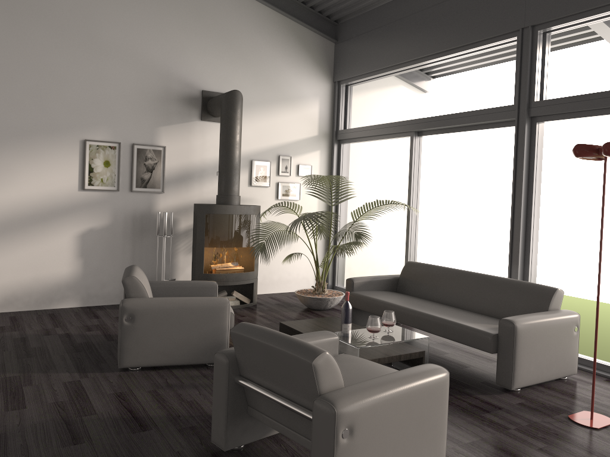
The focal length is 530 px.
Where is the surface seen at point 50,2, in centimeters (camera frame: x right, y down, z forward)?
(-279, -226, 579)

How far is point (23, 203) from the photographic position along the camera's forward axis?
5732 millimetres

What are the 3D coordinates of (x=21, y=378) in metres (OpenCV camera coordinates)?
(-2.02, 1.22, 3.77)

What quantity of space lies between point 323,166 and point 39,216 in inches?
149

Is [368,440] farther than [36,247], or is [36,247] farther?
[36,247]

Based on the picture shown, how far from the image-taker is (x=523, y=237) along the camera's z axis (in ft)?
16.6

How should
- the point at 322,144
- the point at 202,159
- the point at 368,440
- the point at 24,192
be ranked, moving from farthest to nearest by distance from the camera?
the point at 322,144
the point at 202,159
the point at 24,192
the point at 368,440

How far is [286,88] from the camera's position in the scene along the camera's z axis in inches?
290

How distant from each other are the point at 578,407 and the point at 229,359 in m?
2.51

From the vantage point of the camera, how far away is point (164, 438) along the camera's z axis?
116 inches

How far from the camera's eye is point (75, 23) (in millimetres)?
5928

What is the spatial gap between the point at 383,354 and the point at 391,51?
13.7 ft

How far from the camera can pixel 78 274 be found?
6.05 m

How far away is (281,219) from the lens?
741 centimetres

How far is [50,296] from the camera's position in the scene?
591cm

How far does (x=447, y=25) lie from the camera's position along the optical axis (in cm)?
587

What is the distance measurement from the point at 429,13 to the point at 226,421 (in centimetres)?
510

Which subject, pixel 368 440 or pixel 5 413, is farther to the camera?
pixel 5 413

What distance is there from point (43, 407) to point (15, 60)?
3945 millimetres

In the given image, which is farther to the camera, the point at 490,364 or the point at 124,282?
the point at 490,364

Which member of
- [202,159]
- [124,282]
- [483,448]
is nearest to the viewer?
[483,448]

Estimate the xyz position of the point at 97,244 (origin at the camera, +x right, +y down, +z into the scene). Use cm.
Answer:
(-241, 42, 615)

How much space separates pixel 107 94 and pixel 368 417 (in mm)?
5151
